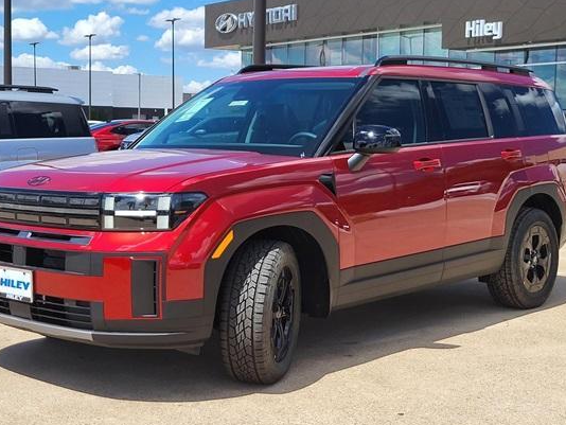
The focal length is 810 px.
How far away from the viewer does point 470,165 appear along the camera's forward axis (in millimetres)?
5780

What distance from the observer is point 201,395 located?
432cm

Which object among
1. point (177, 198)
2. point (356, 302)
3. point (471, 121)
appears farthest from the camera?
point (471, 121)

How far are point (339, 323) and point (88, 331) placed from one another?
241 cm

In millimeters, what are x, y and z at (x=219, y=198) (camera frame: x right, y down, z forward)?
(-322, -70, 4151)

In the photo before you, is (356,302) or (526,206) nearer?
(356,302)

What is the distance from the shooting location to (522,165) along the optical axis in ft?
20.7

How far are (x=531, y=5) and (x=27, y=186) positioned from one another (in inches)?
1231

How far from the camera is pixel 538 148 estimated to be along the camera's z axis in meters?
6.56

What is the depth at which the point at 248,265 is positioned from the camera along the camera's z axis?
4.30 meters

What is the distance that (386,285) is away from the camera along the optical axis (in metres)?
5.22

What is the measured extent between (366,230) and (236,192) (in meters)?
1.05

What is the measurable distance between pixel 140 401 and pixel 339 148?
1.88m

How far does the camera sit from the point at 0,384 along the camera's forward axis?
176 inches

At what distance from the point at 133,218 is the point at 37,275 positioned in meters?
0.62

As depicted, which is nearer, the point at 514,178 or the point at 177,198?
the point at 177,198

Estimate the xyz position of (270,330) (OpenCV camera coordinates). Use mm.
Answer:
(-65, 629, 4349)

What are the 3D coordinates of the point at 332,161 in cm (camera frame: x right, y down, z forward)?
(29, -30, 481)

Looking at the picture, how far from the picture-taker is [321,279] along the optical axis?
480cm

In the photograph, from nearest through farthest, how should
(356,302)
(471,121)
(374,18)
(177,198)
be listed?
1. (177,198)
2. (356,302)
3. (471,121)
4. (374,18)

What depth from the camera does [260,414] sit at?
4033 mm

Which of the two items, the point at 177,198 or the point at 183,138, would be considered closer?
the point at 177,198

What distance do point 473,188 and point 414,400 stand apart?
2.02 metres
